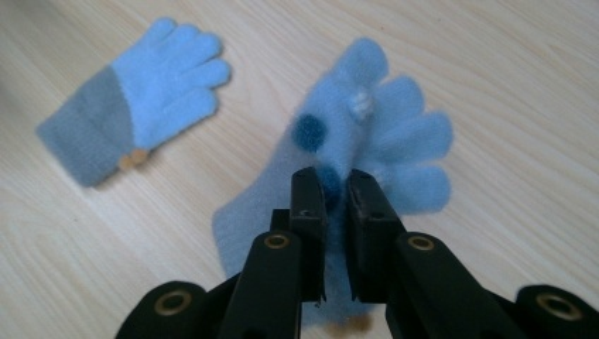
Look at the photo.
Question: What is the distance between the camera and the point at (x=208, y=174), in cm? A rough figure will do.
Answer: The point at (x=208, y=174) sits about 21 centimeters away.

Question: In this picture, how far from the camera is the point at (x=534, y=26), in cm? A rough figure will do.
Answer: I'd estimate 24 centimeters.

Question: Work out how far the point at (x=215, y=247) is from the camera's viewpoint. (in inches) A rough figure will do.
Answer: The point at (x=215, y=247) sits about 8 inches away.

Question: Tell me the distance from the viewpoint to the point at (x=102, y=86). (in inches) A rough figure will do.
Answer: Estimated at 8 inches.

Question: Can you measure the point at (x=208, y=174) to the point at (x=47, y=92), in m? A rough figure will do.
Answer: I'd say 0.14 meters.

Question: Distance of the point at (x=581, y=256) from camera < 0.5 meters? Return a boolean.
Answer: true

